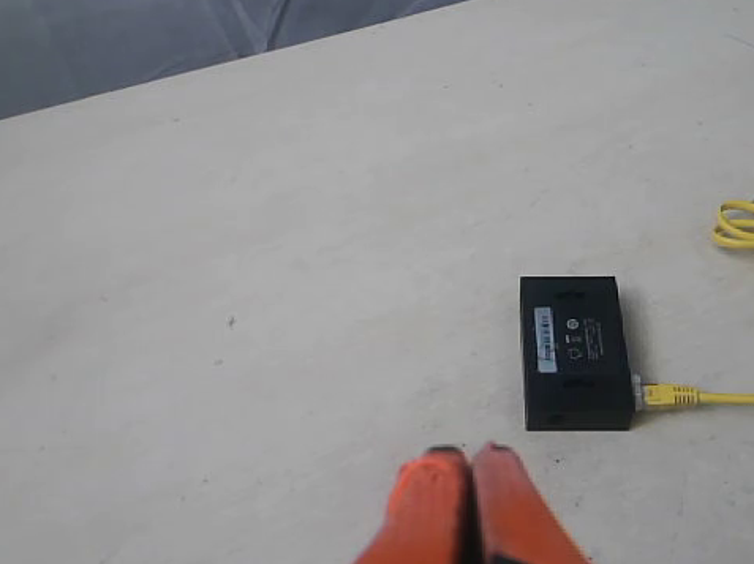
> What lateral offset separates the white label at [544, 313] from the gripper's fingertips? (in cm) A rough figure will do. Say it as you would aloud.
Right by four centimetres
> How far away from the viewer does the white label at [544, 313] sit? (in cm) A rough figure will do. Say it as you would aloud.
Forty-two centimetres
